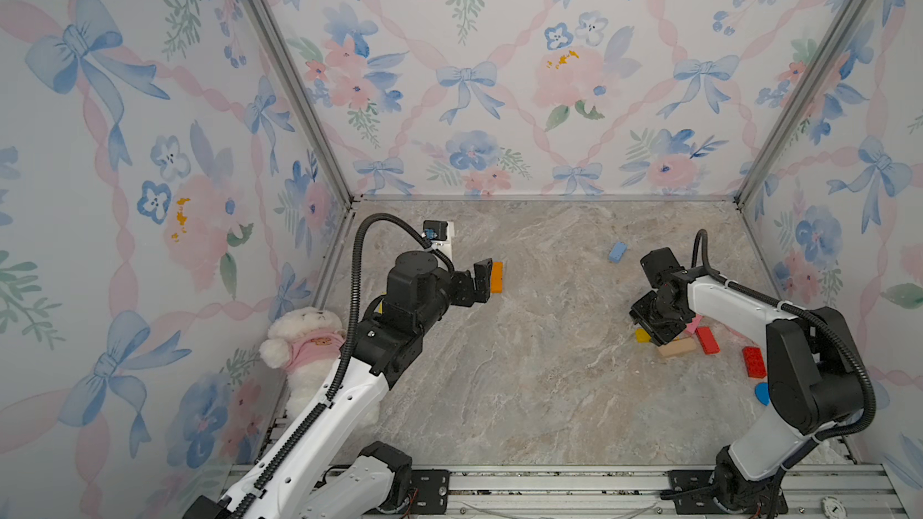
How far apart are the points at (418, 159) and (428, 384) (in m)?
0.608
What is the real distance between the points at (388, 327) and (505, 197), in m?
0.739
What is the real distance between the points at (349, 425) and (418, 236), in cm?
26.2
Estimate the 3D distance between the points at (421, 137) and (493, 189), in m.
0.256
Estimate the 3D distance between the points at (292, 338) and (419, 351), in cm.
43.1
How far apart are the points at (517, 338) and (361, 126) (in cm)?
67.3
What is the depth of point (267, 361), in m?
0.774
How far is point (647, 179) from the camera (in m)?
1.217
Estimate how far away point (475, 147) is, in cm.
113.0
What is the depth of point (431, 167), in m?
1.181
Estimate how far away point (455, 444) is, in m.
0.810
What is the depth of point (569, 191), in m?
1.253
